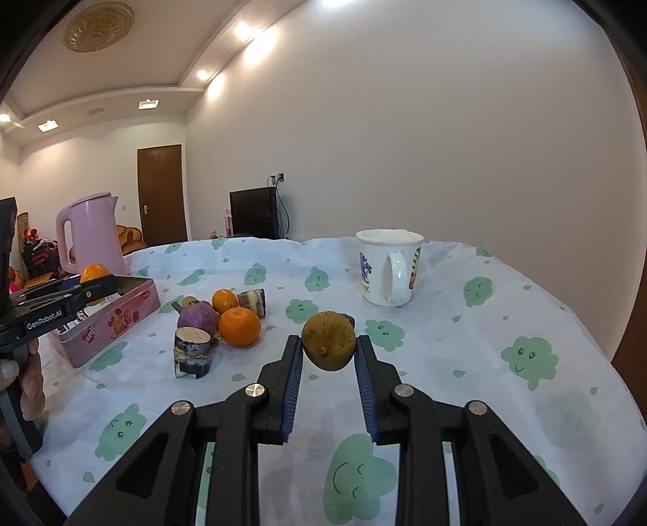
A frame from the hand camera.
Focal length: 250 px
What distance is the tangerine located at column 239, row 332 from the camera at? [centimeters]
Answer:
24.7
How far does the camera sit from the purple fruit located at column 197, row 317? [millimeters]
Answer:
236
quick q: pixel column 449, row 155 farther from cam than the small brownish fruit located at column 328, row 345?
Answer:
yes
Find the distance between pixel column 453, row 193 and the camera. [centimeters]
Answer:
104.6
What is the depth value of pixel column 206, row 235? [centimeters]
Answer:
339.2
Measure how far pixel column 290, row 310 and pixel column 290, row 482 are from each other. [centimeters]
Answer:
24.1
